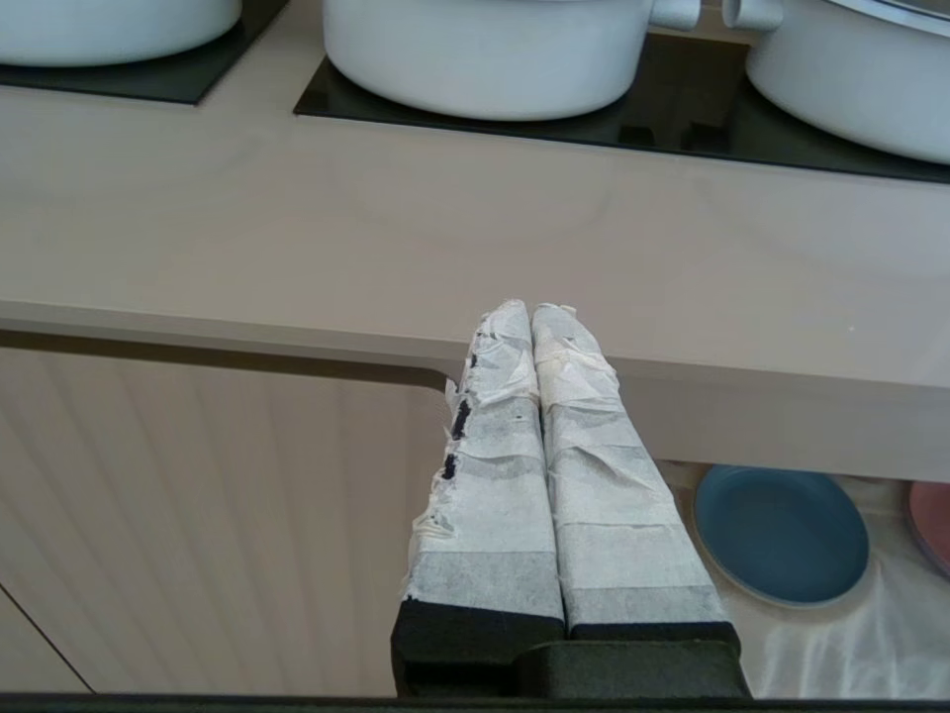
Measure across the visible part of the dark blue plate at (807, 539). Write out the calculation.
Actual span ≈ 18.9 cm
Endpoints: (699, 530), (868, 545)
Span in pixels = sqrt((868 - 699)^2 + (545 - 530)^2) = 170 px
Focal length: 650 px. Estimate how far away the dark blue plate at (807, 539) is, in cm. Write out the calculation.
Distance from the camera = focal length * actual span / span in pixels = 650 * 18.9 / 170 = 72.3 cm
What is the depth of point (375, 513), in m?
0.466
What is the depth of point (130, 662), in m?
0.672
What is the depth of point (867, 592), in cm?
71.3
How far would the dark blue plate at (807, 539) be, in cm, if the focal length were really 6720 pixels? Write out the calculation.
Distance from the camera = focal length * actual span / span in pixels = 6720 * 18.9 / 170 = 747.1 cm
